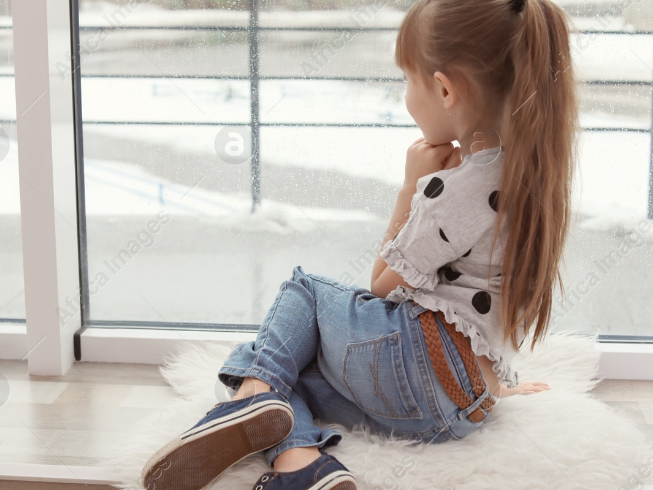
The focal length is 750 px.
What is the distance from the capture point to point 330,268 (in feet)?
5.46

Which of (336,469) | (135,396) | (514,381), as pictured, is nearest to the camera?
(336,469)

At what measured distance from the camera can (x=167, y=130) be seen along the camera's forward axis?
1.62 meters

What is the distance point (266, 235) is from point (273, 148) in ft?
0.62

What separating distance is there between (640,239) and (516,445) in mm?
678

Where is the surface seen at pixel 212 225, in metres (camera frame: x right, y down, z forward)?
(-0.25, -0.04, 1.66)

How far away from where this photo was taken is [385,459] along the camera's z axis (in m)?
1.05

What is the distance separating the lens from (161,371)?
1.50m

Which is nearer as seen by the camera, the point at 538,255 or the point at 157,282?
the point at 538,255

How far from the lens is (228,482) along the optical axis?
1021 mm

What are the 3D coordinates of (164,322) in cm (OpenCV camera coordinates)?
(-37, 17, 170)

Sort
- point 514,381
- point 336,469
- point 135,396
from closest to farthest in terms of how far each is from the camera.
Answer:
point 336,469
point 514,381
point 135,396

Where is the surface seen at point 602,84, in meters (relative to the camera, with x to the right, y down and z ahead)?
(0.56, -0.32, 1.50)

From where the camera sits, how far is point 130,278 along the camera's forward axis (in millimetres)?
1690

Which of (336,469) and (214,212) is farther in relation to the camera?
(214,212)

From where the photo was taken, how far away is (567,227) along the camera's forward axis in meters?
1.07

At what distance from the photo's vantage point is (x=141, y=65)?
5.25ft

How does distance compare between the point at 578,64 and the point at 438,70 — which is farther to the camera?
the point at 578,64

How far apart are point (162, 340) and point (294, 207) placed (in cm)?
40

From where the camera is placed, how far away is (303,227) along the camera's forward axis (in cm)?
165

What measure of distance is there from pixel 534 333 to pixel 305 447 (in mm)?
374

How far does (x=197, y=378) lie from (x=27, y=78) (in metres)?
0.67

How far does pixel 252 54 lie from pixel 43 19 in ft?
1.32
